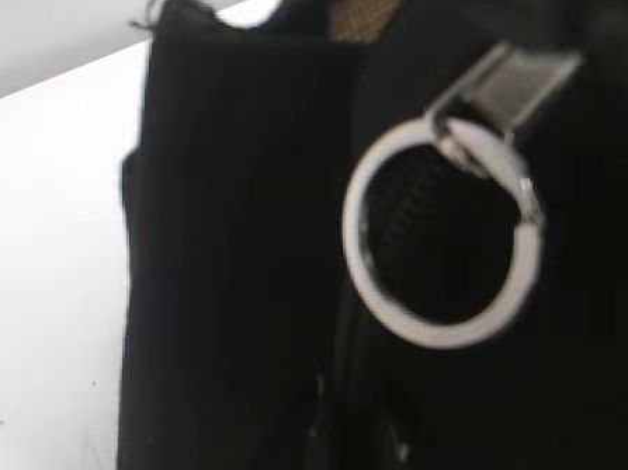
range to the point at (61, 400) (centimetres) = 26.4
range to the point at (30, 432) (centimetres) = 25.4
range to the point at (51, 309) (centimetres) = 29.2
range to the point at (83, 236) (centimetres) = 31.9
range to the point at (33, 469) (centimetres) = 24.5
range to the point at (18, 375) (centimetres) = 27.1
